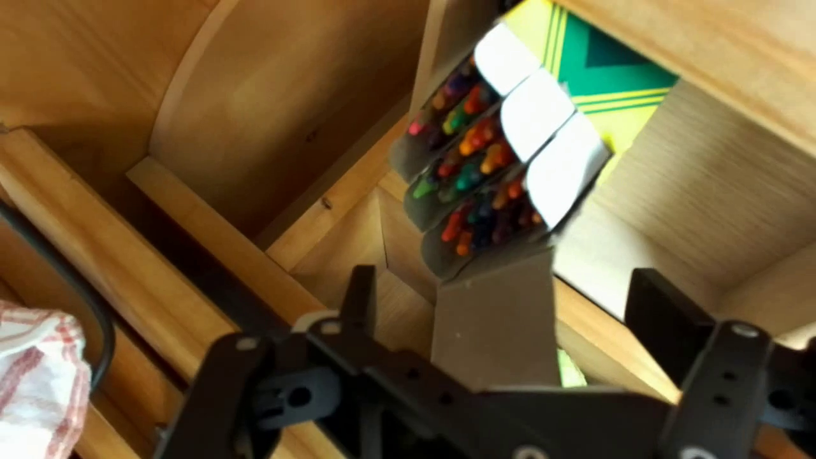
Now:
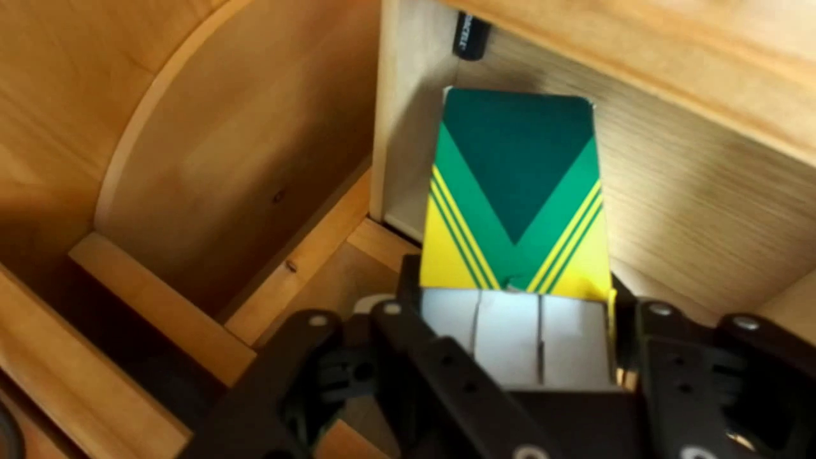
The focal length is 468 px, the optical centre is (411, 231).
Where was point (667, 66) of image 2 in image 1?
[691, 53]
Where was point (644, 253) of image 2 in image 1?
[651, 218]
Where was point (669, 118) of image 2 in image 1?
[692, 95]
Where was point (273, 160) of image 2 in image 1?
[310, 99]
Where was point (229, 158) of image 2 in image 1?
[270, 95]
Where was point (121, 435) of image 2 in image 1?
[191, 329]
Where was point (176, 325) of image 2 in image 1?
[223, 246]
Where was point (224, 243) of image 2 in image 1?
[259, 175]
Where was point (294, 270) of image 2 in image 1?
[329, 207]
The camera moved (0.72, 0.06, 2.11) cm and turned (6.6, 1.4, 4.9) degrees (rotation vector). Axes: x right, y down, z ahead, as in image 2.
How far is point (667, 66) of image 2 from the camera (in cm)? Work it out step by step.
In image 1: (691, 53)
Lens distortion: small
Corrected for the turn = (691, 53) rotated by (-6.6, -1.4, -4.9) degrees = (652, 93)
Disparity in y = 93 - 66 = 27 px
Pixels from centre = 93 - 231 = -138 px
Depth = (focal length * move down - pixels from centre * move ahead) / disparity = (468 * 0.06 - (-138) * 2.11) / 27 = (28.08 - (-291.18)) / 27 = 319.26 / 27 = 11.8 cm
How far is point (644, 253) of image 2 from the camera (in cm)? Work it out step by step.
In image 1: (651, 218)
Lens distortion: small
Corrected for the turn = (651, 218) rotated by (-6.6, -1.4, -4.9) degrees = (637, 252)
Disparity in x = 637 - 644 = -7 px, too small to triangulate
Depth: about 23.6 cm
